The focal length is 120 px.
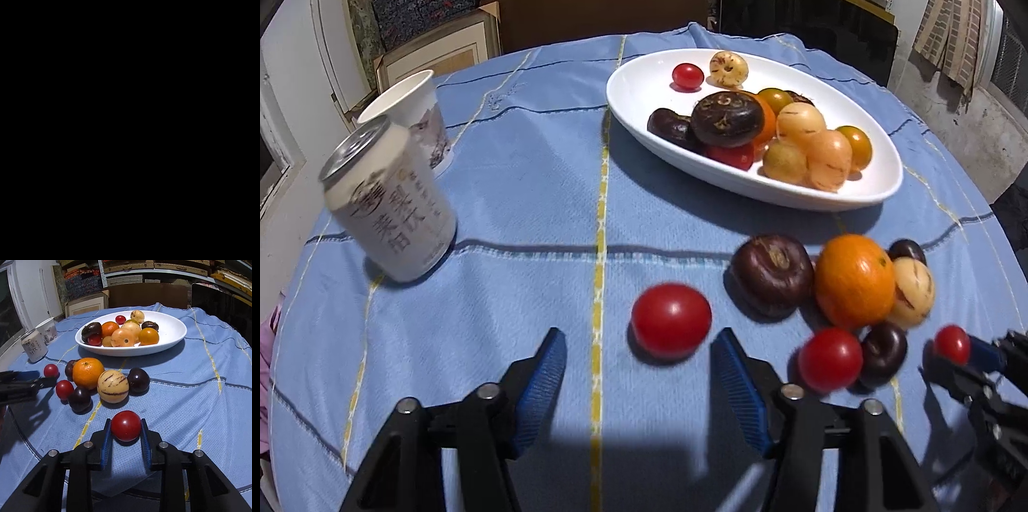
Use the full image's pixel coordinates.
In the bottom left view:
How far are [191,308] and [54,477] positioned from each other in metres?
0.635

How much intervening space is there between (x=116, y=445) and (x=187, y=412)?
3.43 inches

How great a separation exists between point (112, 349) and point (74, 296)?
1.694 meters

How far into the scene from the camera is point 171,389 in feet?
0.507

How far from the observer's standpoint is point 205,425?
0.113 meters

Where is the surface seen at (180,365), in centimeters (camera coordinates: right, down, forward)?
(9.1, -3.5, 18.5)

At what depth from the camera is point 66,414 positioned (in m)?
0.147

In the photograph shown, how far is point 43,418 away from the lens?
0.147 metres

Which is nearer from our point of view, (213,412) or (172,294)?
(213,412)

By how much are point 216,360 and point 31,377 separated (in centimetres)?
36.0

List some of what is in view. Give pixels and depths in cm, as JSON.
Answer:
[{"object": "red tomato", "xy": [126, 426], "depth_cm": 10.1}, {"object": "blue tablecloth", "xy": [193, 399], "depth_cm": 12.8}, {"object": "white oval dish", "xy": [174, 324], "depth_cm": 25.7}]

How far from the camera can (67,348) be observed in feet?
0.915

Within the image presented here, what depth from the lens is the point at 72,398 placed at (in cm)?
13.5

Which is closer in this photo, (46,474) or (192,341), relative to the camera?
(46,474)

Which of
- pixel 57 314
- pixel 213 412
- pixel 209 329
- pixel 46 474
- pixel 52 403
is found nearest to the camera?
pixel 46 474

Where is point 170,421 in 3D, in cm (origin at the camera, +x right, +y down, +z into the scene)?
(4.9, 3.8, 12.0)

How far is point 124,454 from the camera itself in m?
0.107

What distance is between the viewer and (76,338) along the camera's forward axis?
224 mm
